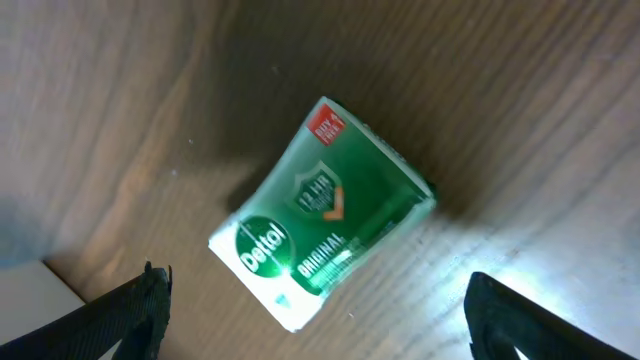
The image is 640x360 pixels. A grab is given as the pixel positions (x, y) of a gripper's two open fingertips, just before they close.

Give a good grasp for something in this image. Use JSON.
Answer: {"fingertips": [[264, 154], [383, 270]]}

